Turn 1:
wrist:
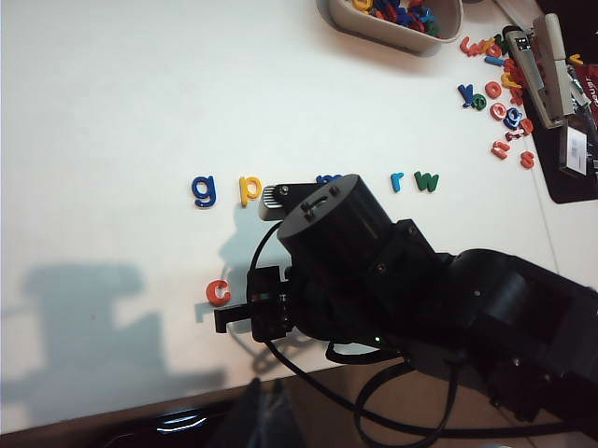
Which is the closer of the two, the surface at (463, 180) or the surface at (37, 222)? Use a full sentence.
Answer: Between the surface at (37, 222) and the surface at (463, 180), the nearer to the camera turns out to be the surface at (37, 222).
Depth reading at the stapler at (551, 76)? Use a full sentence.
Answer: The camera is separated from the stapler at (551, 76) by 608 mm.
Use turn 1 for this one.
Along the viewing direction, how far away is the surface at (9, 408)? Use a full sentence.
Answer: Relative to the camera, the surface at (9, 408) sits at a depth of 345 mm.
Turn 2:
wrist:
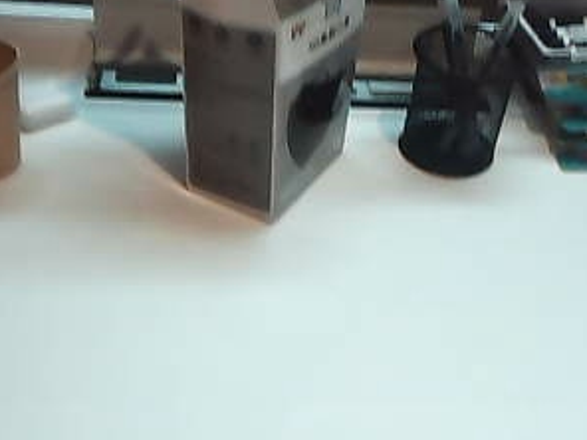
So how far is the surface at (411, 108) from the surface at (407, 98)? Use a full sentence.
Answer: The 3D distance between the surface at (411, 108) and the surface at (407, 98) comes to 80 mm.
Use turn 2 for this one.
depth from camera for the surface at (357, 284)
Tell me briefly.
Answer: The surface at (357, 284) sits 648 mm from the camera.
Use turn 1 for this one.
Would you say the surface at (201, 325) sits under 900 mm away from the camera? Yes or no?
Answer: yes
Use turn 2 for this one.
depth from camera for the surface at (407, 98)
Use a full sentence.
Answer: The range from the camera to the surface at (407, 98) is 851 mm.
